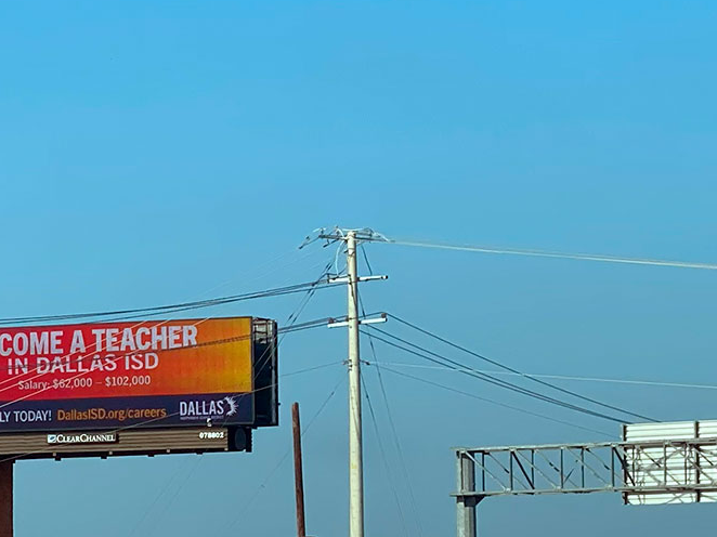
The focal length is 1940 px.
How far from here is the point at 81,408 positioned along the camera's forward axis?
7675cm

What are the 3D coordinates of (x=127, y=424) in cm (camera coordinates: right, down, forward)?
(-899, 612, 7638)

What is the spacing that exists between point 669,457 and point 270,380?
16.5 metres

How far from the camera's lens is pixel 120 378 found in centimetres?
7637

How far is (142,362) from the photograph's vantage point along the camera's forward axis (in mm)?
75898

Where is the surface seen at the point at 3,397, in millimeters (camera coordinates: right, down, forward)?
(-14013, 5163, 78095)

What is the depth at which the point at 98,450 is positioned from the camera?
77.0m

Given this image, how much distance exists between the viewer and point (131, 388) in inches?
3002

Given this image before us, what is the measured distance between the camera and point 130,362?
76.3 m

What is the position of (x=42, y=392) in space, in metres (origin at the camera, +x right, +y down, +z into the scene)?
(-12.44, 4.93, 77.79)

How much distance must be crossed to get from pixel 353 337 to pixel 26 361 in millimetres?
25854

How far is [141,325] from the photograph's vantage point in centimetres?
7642

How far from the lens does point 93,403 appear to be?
76.8m

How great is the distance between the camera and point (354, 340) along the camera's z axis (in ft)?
184
